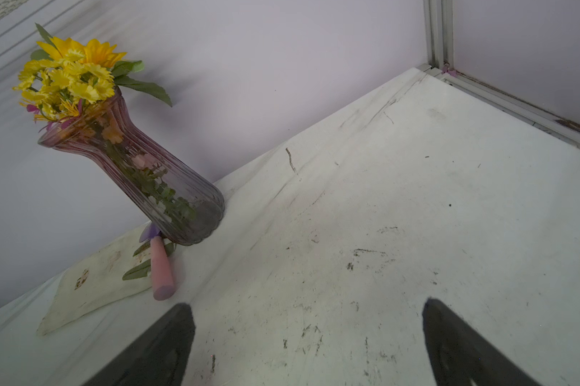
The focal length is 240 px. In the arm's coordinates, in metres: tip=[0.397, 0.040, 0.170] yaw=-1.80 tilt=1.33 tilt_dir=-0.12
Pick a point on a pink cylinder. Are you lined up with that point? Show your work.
Pink cylinder: at (160, 271)
Where the gripper would land if lowered vertically: (385, 384)
Gap right in the picture ≈ -0.278 m
Gap up in the picture ≈ 0.134 m
Picture right, in the arm's axes = (cos(yaw), sin(yaw)) = (cos(-1.80), sin(-1.80)) = (-0.227, -0.974)
Picture up, in the arm's axes = (-sin(yaw), cos(yaw)) = (0.974, -0.227)
Move = gap right × picture right + gap up × picture up = -0.278 × (-0.227, -0.974) + 0.134 × (0.974, -0.227) = (0.194, 0.240) m
Target = tip + move = (0.397, 0.040) + (0.194, 0.240) = (0.591, 0.280) m
Length of the move = √(0.194² + 0.240²) = 0.309 m
Lined up (within 0.02 m)? 0.309 ≥ 0.02, so no
